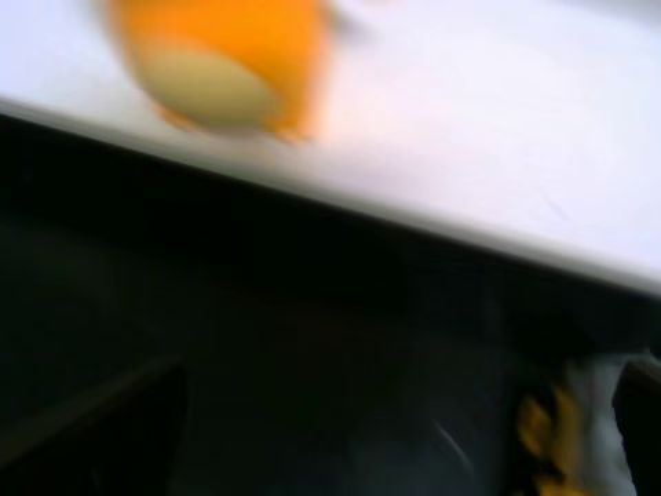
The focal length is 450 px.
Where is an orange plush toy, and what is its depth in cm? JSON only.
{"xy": [225, 54], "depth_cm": 12.0}
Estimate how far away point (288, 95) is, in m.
0.143
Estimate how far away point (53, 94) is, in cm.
16.5
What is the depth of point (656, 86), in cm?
19.3
